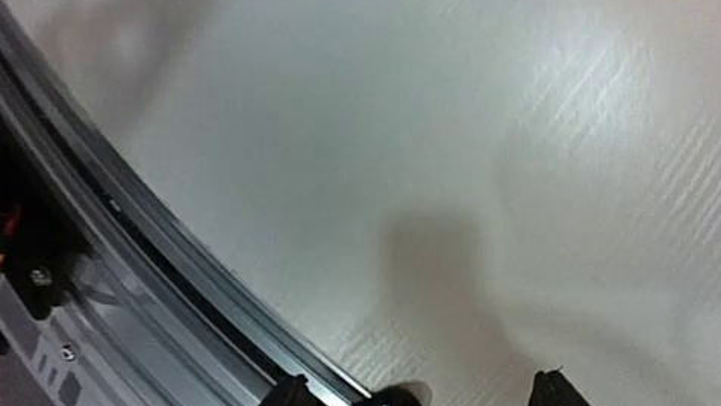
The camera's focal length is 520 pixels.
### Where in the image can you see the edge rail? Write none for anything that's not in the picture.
[155, 241]

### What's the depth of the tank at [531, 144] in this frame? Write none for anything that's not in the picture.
none

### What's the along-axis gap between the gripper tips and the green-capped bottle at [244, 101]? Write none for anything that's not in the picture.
none

